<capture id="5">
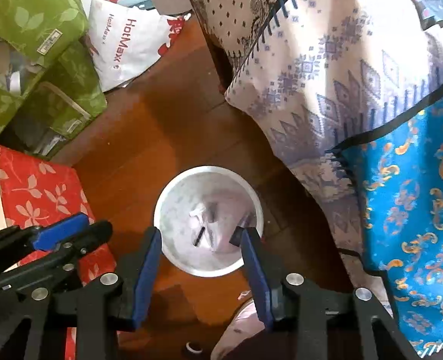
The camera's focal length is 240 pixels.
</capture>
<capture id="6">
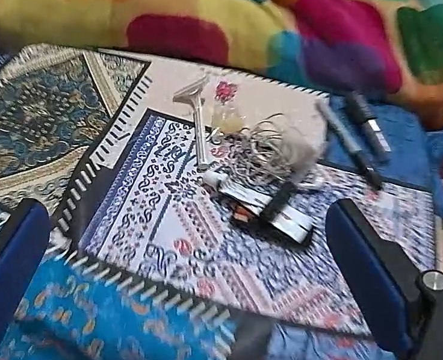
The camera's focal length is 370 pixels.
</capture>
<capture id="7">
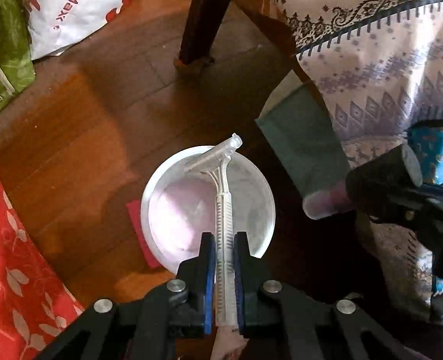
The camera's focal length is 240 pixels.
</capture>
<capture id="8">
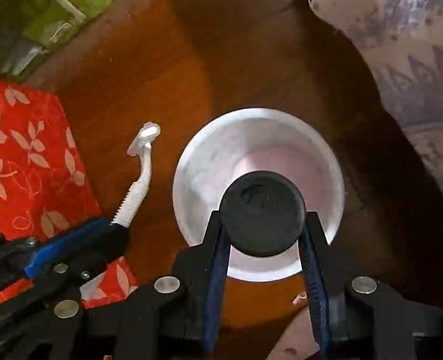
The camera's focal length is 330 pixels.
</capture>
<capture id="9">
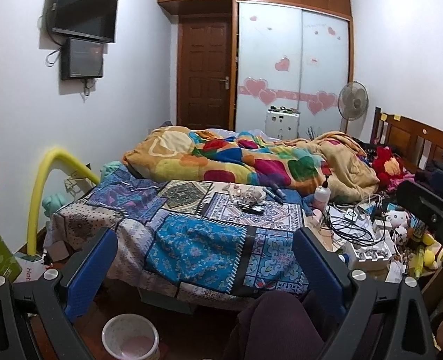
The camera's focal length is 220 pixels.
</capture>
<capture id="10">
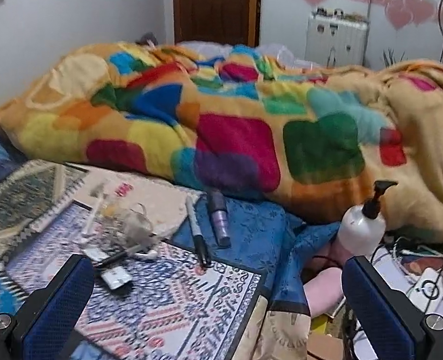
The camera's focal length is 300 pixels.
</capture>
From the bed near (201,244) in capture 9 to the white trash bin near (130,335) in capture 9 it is 49.5 centimetres.
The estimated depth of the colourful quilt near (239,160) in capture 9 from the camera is 101.9 centimetres.
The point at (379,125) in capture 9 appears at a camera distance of 157.1 centimetres.
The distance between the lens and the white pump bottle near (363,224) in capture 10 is 39.0 centimetres.
